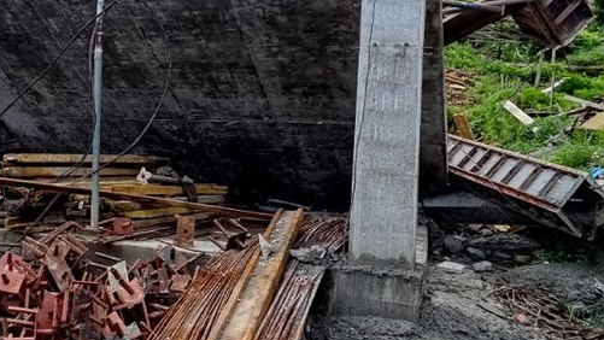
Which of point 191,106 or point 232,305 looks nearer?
point 232,305

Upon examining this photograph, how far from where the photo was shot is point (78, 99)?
26.1 ft

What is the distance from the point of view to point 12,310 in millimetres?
3756

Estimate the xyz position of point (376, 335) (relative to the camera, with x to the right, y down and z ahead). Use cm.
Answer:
(44, 111, 436)

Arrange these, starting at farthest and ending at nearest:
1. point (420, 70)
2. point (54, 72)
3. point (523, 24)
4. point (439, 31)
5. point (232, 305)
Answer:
point (523, 24) → point (54, 72) → point (439, 31) → point (420, 70) → point (232, 305)

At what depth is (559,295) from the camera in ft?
20.3

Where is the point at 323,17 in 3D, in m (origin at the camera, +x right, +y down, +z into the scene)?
(0.18, -1.65, 6.51)

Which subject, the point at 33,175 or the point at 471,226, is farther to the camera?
the point at 471,226

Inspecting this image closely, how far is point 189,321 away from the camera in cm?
340

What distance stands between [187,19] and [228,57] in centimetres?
71

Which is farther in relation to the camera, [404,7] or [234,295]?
[404,7]

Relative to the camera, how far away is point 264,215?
632 centimetres

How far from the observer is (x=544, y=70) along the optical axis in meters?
20.0

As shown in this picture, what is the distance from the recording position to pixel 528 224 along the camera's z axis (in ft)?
27.0

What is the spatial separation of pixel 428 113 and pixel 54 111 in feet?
16.9

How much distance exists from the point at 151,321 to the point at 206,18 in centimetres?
389

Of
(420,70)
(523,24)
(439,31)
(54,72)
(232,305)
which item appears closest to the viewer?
(232,305)

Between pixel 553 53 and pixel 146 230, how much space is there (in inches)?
696

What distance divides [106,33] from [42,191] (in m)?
2.26

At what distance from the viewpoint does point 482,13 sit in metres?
7.91

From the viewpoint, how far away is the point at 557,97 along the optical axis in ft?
59.0

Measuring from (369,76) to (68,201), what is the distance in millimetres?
3438

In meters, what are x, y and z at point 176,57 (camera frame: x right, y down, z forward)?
(-1.57, -1.41, 7.15)
